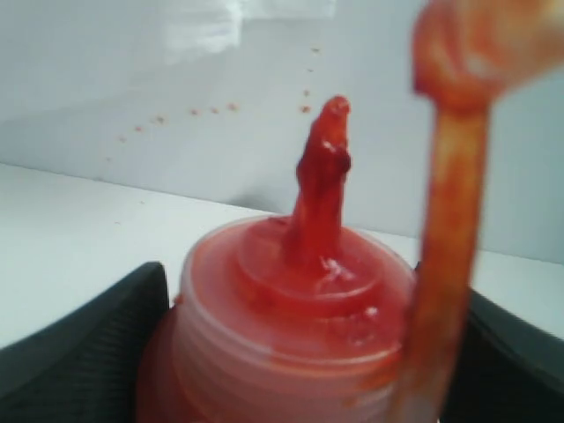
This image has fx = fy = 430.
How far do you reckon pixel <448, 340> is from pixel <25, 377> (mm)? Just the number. 73
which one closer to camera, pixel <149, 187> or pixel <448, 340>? pixel <448, 340>
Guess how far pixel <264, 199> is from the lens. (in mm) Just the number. 536
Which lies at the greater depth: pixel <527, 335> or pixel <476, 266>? pixel <476, 266>
